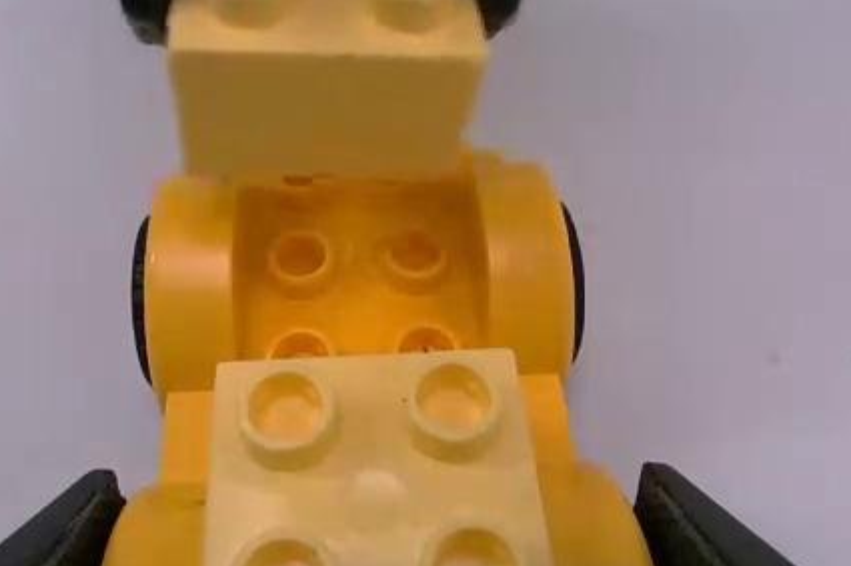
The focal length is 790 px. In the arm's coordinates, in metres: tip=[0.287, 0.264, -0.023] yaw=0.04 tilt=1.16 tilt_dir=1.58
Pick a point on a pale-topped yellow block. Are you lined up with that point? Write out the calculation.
Pale-topped yellow block: pixel (379, 563)
Going straight down, the gripper lands at: (384, 514)
Gap right in the image ≈ -0.002 m
Gap up in the image ≈ -0.013 m
Image right, in the arm's axes = (cos(yaw), sin(yaw)) = (cos(0.04), sin(0.04)) = (0.999, 0.040)
Image up, in the arm's axes = (-sin(yaw), cos(yaw)) = (-0.040, 0.999)
Move = gap right × image right + gap up × image up = -0.002 × (0.999, 0.040) + (-0.013) × (-0.040, 0.999) = (-0.001, -0.013) m
Goal = tip + move = (0.287, 0.264) + (-0.001, -0.013) = (0.286, 0.251) m
Length of the move = √((-0.001)² + (-0.013)²) = 0.013 m
Lined up (within 0.02 m)? 0.013 < 0.02, so yes
